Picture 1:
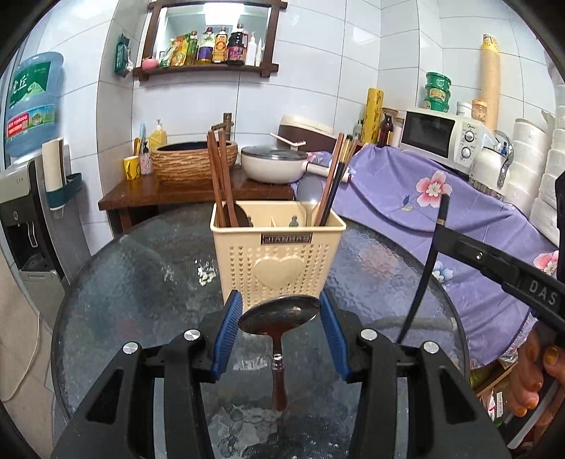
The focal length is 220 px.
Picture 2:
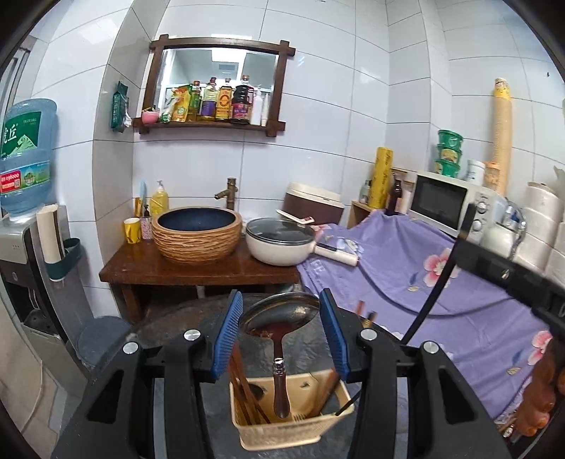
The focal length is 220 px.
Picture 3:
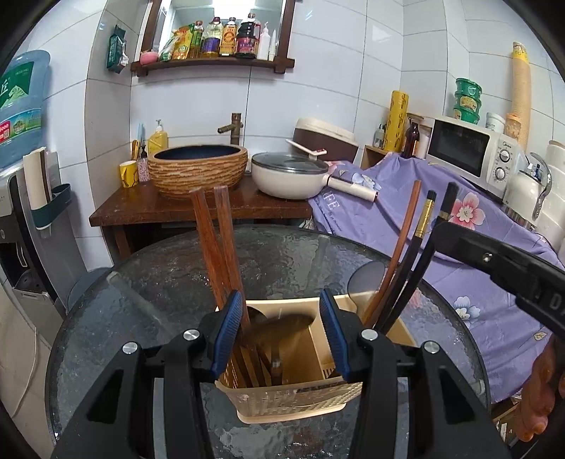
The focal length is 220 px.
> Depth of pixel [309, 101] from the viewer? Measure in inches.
37.1 inches
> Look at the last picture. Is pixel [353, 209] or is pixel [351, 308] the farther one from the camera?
pixel [353, 209]
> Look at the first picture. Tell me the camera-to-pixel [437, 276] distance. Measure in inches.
22.4 inches
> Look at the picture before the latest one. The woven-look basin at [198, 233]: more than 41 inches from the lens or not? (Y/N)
N
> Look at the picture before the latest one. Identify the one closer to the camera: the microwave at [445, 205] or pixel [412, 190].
the microwave at [445, 205]
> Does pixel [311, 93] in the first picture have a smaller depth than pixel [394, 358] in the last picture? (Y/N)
N
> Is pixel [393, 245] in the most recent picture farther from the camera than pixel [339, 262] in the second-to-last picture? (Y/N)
N
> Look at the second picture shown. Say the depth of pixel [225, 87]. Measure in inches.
32.1 inches
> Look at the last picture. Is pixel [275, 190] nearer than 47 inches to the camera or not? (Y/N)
Y
